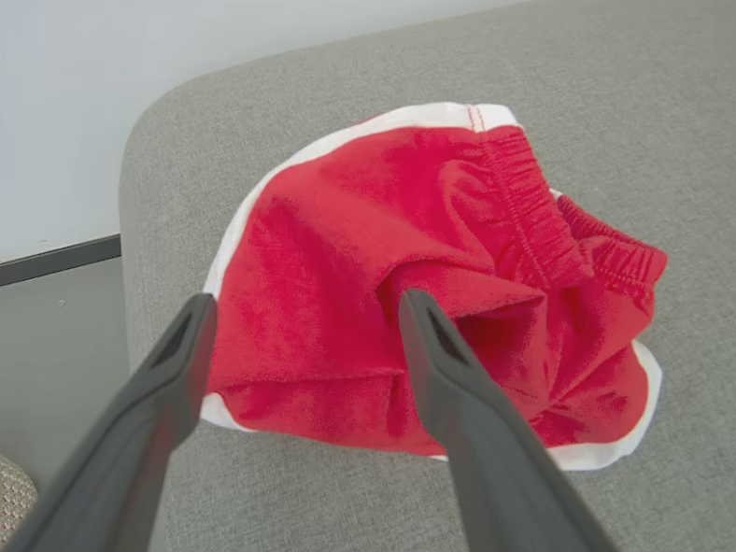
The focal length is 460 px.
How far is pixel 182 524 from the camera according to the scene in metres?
0.17

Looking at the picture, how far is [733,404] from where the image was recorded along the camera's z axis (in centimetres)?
23.0

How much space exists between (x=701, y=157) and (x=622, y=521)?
0.21 m

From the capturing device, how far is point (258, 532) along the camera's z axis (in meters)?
0.16

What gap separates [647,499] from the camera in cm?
20.8

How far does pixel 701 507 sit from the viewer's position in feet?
0.68

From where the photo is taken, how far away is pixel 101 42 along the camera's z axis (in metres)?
0.42

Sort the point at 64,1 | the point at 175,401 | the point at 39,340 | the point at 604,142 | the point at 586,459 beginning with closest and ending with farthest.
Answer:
the point at 175,401 → the point at 586,459 → the point at 604,142 → the point at 64,1 → the point at 39,340

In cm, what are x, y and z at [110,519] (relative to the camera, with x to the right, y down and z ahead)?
(-3.5, 3.4, 5.8)

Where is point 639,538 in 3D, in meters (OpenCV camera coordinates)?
(0.107, 0.105, 0.200)

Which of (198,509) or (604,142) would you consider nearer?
(198,509)

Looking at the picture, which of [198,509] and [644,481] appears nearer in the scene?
[198,509]

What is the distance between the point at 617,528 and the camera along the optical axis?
20.1 cm

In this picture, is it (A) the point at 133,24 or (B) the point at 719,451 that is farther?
(A) the point at 133,24

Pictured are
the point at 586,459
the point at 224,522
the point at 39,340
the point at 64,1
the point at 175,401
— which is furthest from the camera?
the point at 39,340

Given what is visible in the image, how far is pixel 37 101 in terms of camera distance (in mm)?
450

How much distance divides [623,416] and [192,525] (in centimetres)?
16.6

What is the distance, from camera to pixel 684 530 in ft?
0.67

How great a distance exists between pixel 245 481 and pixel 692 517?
0.18 m

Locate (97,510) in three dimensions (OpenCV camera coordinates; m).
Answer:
(-0.037, 0.032, 0.057)

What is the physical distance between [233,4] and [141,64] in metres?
0.12

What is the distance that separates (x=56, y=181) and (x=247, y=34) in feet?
1.03

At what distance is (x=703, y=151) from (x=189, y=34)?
0.43 meters
